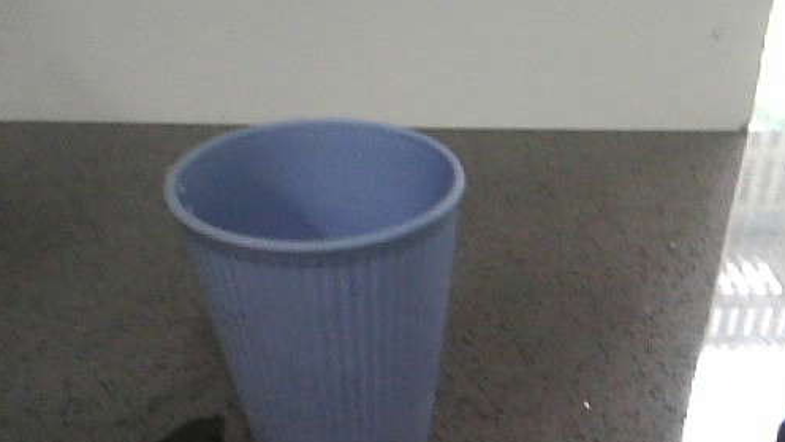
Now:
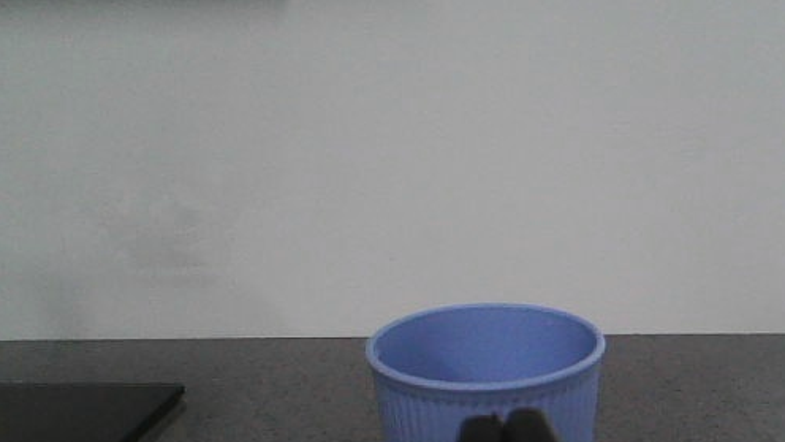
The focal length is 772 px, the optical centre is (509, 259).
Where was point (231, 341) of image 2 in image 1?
[46, 126]
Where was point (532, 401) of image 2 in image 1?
[372, 261]
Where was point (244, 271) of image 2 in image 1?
[50, 43]
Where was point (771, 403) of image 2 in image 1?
[646, 211]
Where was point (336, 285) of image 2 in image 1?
[168, 64]
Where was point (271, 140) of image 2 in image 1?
out of view
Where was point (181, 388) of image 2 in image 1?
out of view
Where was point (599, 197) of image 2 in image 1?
out of view
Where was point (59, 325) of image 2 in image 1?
out of view
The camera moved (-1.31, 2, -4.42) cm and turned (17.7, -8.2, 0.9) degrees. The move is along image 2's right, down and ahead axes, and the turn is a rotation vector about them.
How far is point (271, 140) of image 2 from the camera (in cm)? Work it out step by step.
Match in image 1: out of view, so can't triangulate
Estimated depth ~ 56.3 cm
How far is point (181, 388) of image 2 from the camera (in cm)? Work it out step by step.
Match in image 1: out of view, so can't triangulate
Estimated depth ~ 48.9 cm
